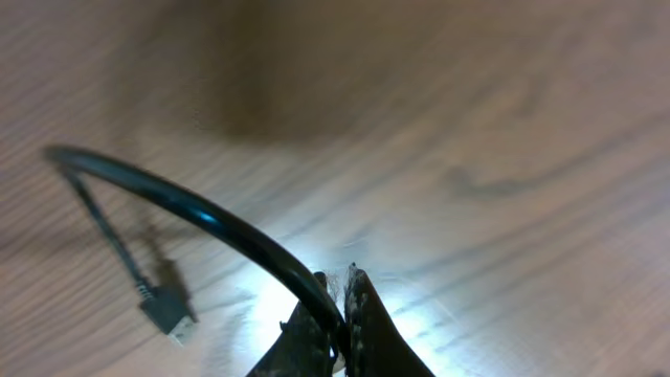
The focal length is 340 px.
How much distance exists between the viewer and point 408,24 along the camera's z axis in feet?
0.54

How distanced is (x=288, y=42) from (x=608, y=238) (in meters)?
0.21

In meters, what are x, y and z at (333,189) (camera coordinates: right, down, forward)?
(0.001, 0.001, 0.175)

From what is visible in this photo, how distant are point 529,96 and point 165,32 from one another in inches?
7.21

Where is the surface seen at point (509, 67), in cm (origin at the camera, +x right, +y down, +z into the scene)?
(9.2, -6.2, 17.4)

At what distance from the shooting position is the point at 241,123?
16.4cm

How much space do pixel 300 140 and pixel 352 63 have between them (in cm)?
4.5

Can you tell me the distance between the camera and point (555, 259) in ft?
0.65

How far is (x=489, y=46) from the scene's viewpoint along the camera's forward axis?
171 mm

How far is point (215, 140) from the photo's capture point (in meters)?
0.16

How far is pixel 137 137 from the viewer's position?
16.0 centimetres

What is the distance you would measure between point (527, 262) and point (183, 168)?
195 mm

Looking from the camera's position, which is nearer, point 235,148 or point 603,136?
point 235,148

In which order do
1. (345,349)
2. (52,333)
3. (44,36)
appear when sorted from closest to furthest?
(345,349) → (44,36) → (52,333)

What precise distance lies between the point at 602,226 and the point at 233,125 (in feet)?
0.71

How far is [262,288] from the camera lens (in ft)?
0.59

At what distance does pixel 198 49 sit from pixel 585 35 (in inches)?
7.73

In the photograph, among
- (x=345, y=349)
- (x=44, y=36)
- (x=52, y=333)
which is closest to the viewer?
(x=345, y=349)

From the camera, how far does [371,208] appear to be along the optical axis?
0.18 metres

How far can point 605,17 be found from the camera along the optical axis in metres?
0.17

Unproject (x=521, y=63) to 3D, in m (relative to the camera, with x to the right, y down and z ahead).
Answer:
(0.099, -0.064, 0.175)

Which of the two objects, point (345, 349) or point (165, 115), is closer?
point (345, 349)

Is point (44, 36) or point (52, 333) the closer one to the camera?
point (44, 36)
